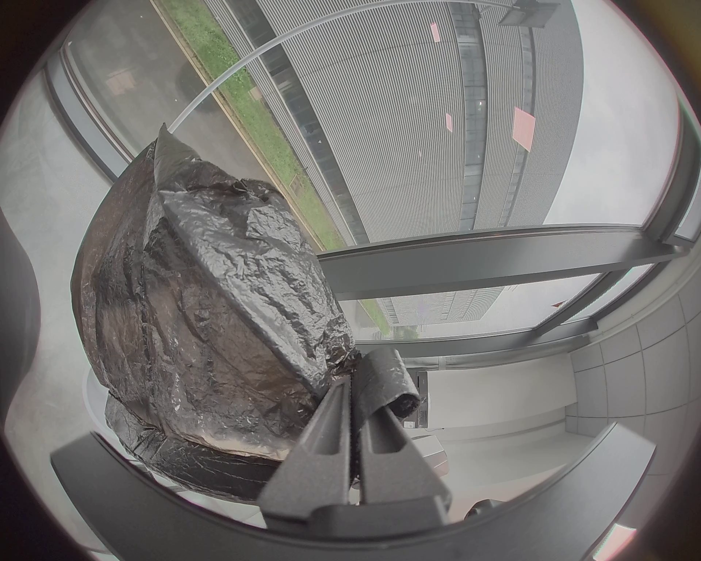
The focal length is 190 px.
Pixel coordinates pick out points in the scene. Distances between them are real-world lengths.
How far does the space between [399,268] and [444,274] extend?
0.137 meters

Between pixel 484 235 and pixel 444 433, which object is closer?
pixel 484 235

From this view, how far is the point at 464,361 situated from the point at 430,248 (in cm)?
192.2

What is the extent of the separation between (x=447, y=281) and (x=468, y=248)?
0.142 metres

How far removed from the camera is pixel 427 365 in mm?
1935

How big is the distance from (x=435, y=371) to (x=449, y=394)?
0.335m

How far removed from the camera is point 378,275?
0.594 m

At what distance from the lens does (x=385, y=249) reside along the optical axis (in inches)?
24.94

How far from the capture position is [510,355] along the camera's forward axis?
1.692 m

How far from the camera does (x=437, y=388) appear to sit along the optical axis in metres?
1.815

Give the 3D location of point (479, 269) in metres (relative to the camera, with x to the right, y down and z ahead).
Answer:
(0.377, -0.036, 0.488)

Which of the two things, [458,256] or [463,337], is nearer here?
[458,256]

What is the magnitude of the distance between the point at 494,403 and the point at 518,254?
2.299 metres

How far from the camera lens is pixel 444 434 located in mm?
1839

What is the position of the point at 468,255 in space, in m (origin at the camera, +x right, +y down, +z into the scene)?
(0.363, -0.081, 0.521)

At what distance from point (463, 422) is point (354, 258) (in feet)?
8.034

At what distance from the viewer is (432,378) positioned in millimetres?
1850

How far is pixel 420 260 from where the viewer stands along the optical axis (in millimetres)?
570

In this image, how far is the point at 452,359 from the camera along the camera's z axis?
187.7 cm

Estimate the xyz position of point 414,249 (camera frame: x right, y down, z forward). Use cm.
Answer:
(20.9, -10.6, 59.5)
